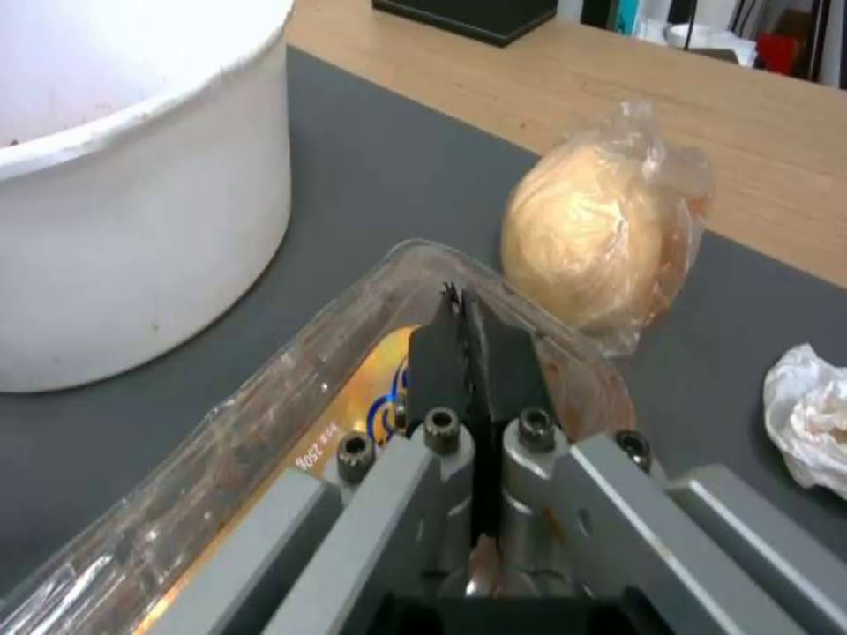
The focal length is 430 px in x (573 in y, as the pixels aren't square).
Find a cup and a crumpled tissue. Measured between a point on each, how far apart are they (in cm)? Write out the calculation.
Cup: at (176, 238), depth ≈ 18.2 cm
Crumpled tissue: at (806, 415), depth ≈ 15.9 cm
Gap in the image plane ≈ 25.4 cm
Depth gap = 18.2 − 15.9 = 2.3 cm
Straight-line distance = √(gap in the image plane² + depth gap²) = √(25.4² + 2.3²) = 25.5 cm
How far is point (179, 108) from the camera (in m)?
0.156
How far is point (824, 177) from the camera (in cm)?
29.4
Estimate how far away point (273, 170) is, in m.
0.227
